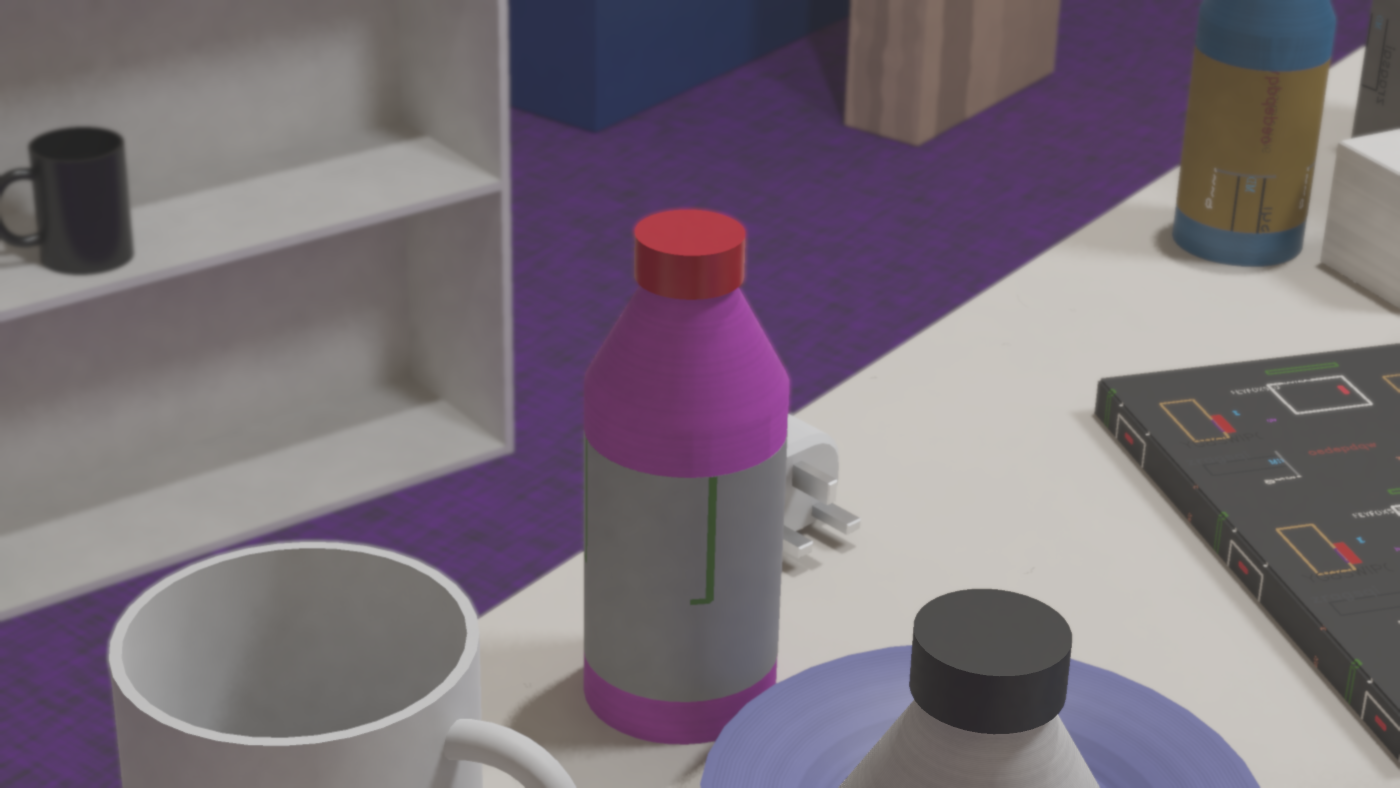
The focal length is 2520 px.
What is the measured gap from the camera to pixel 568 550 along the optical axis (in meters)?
2.08

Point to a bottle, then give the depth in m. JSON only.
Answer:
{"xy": [683, 491], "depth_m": 0.683}

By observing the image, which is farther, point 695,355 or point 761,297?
point 761,297

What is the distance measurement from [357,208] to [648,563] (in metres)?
1.39

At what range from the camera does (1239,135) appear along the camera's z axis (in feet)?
3.26

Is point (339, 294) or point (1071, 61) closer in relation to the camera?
point (339, 294)

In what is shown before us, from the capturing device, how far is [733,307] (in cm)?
68.0

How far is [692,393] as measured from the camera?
674 mm

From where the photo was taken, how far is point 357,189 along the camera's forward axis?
6.807ft

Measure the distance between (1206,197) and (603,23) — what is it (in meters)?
1.87

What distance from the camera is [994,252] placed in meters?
2.62

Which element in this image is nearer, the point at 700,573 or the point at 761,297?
the point at 700,573

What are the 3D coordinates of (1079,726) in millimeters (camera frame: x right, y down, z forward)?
(108, 95, 719)

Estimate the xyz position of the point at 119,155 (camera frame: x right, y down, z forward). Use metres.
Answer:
(-0.437, -0.180, 1.899)

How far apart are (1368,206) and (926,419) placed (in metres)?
0.22

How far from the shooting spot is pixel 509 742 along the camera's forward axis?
601 millimetres

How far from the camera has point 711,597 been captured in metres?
0.70

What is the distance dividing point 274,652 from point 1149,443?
1.092ft
